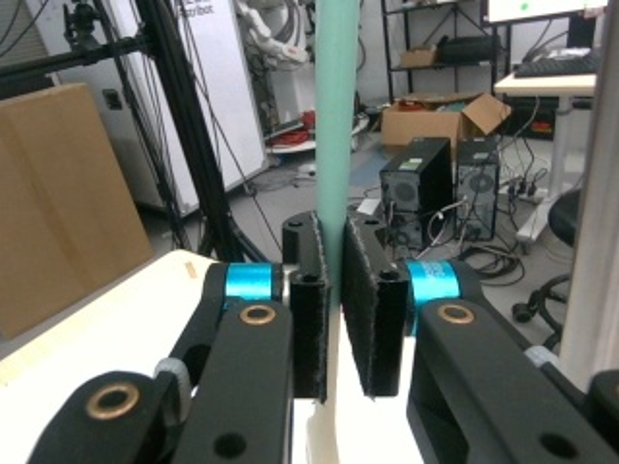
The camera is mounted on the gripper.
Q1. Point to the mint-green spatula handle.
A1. (337, 107)

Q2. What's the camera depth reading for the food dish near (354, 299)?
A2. I'd need a view that shows the food dish, and this one doesn't.

